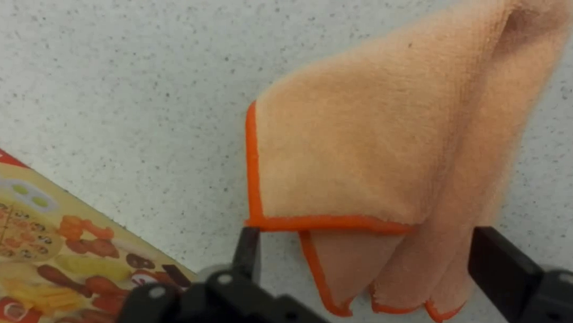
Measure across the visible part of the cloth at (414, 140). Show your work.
True size ≈ 12.5 cm
Endpoints: (271, 86), (507, 176)
Size in pixels = √((507 − 271)² + (176 − 86)²) = 253 px
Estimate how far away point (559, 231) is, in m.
0.22
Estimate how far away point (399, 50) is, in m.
0.16
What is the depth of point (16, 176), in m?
0.23
